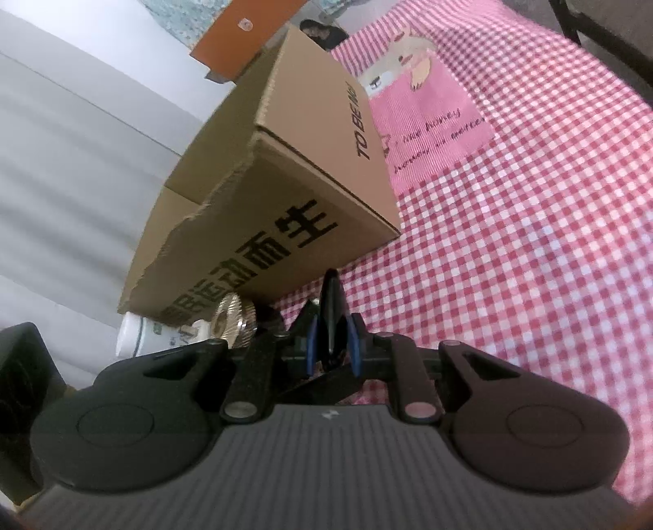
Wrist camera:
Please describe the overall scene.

A black gripper reaches in from the bottom of a tilted view toward an open brown carton with dark printing. A red and white checked fabric with a pink patch and a cartoon animal covers much of the right side. A white container and a shiny gold-coloured item sit near the gripper, with pale drapery on the left.

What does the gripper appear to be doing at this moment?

It seems to be reaching toward a group of items beside an open carton, perhaps to pick one up or pack it.

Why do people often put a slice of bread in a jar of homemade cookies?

The cookies take up moisture from the bread, which helps them stay soft.

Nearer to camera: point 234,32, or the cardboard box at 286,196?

the cardboard box at 286,196

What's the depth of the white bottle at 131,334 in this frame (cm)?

25.2 centimeters

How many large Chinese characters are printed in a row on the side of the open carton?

Five

